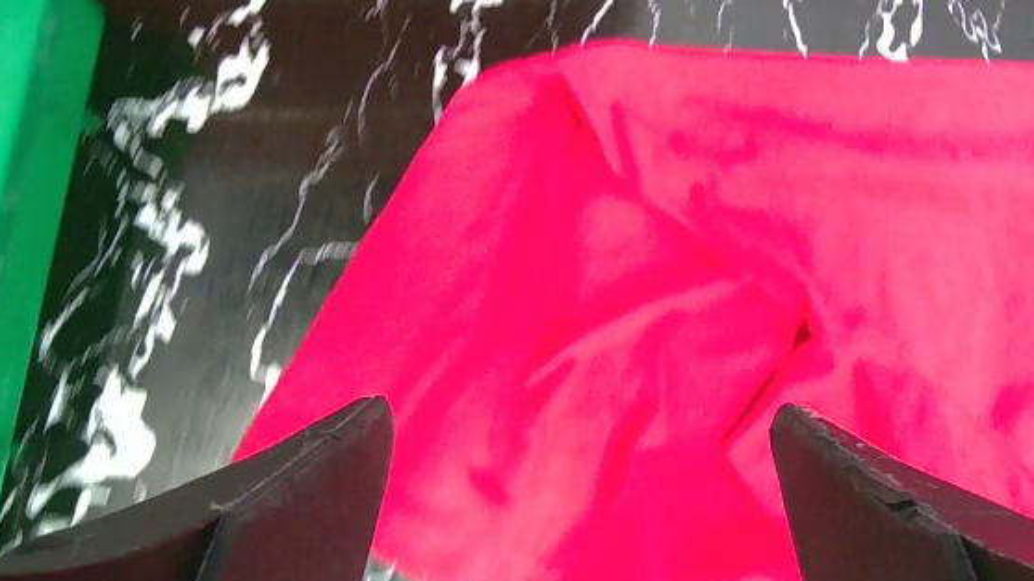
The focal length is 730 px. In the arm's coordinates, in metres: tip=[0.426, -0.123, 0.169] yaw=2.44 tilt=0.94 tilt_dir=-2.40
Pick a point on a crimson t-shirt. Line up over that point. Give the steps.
Crimson t-shirt: at (737, 253)
Spot straight below the gripper: (518, 403)
Offset right in the image ≈ 0.091 m
Offset up in the image ≈ 0.065 m
Image right, in the arm's axes = (cos(yaw), sin(yaw)) = (cos(2.44), sin(2.44)) = (-0.764, 0.645)
Image up, in the arm's axes = (-sin(yaw), cos(yaw)) = (-0.645, -0.764)
Move = offset right × image right + offset up × image up = 0.091 × (-0.764, 0.645) + 0.065 × (-0.645, -0.764) = (-0.111, 0.009) m
New position = tip + move = (0.426, -0.123) + (-0.111, 0.009) = (0.315, -0.114) m
Distance to move = √((-0.111)² + 0.009²) = 0.111 m
Already lined up (within 0.02 m)? 0.111 ≥ 0.02, so no
